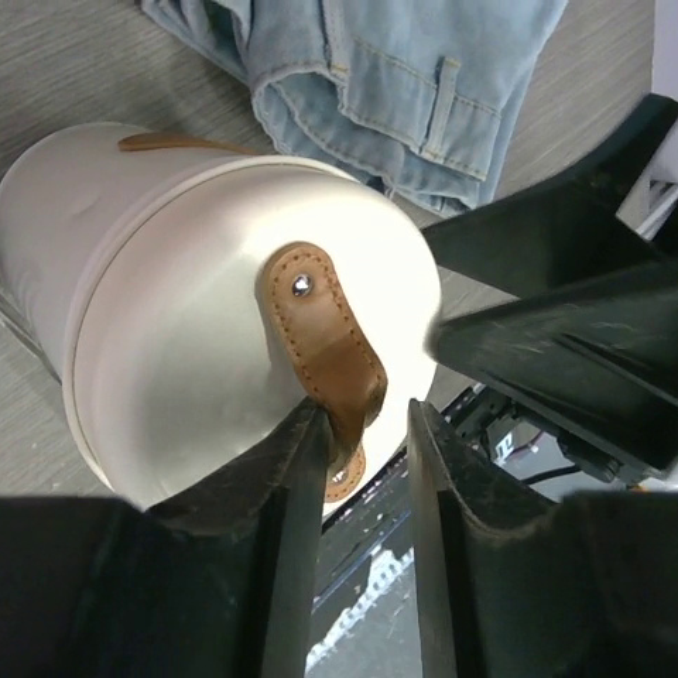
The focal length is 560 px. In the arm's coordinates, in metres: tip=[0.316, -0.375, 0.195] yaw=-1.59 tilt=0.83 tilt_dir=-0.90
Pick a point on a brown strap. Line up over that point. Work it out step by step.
Brown strap: pixel (338, 367)
Going straight down, the gripper lands at: (363, 404)
Gap right in the image ≈ -0.012 m
Gap up in the image ≈ 0.017 m
Image right, in the arm's axes = (cos(yaw), sin(yaw)) = (cos(-1.59), sin(-1.59)) = (-0.019, -1.000)
Image up, in the arm's axes = (-sin(yaw), cos(yaw)) = (1.000, -0.019)
Move = gap right × image right + gap up × image up = -0.012 × (-0.019, -1.000) + 0.017 × (1.000, -0.019) = (0.017, 0.012) m
Target = tip + move = (0.316, -0.375) + (0.017, 0.012) = (0.333, -0.363) m
Length of the move = √(0.017² + 0.012²) = 0.021 m
Lined up before the move (within 0.02 m)? 0.021 ≥ 0.02, so no
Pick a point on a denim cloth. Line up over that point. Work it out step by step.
Denim cloth: pixel (401, 92)
Going straight down, the gripper lands at: (363, 404)
Gap right in the image ≈ 0.147 m
Gap up in the image ≈ 0.083 m
Image right, in the arm's axes = (cos(yaw), sin(yaw)) = (cos(-1.59), sin(-1.59)) = (-0.019, -1.000)
Image up, in the arm's axes = (-sin(yaw), cos(yaw)) = (1.000, -0.019)
Move = gap right × image right + gap up × image up = 0.147 × (-0.019, -1.000) + 0.083 × (1.000, -0.019) = (0.080, -0.149) m
Target = tip + move = (0.316, -0.375) + (0.080, -0.149) = (0.396, -0.524) m
Length of the move = √(0.080² + (-0.149)²) = 0.169 m
Lined up before the move (within 0.02 m)? 0.169 ≥ 0.02, so no
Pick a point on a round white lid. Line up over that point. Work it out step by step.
Round white lid: pixel (181, 380)
Going straight down, the gripper lands at: (363, 404)
Gap right in the image ≈ -0.044 m
Gap up in the image ≈ 0.017 m
Image right, in the arm's axes = (cos(yaw), sin(yaw)) = (cos(-1.59), sin(-1.59)) = (-0.019, -1.000)
Image up, in the arm's axes = (-sin(yaw), cos(yaw)) = (1.000, -0.019)
Move = gap right × image right + gap up × image up = -0.044 × (-0.019, -1.000) + 0.017 × (1.000, -0.019) = (0.018, 0.044) m
Target = tip + move = (0.316, -0.375) + (0.018, 0.044) = (0.334, -0.331) m
Length of the move = √(0.018² + 0.044²) = 0.048 m
Lined up before the move (within 0.02 m)? 0.048 ≥ 0.02, so no
